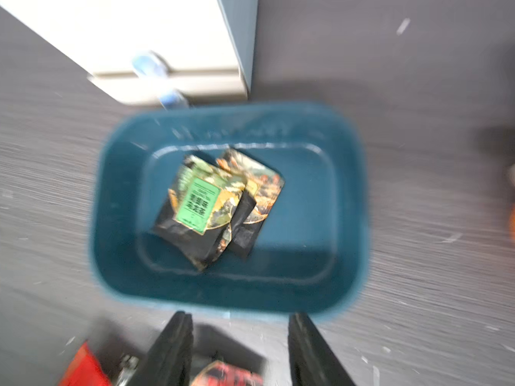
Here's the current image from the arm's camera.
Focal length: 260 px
(1) Is the storage box near column 114, row 199 sitting left or right of the fingertips?
a: right
b: left
Solution: b
(2) distance camera the storage box near column 114, row 199
a: 13.2 cm
b: 26.1 cm
Solution: b
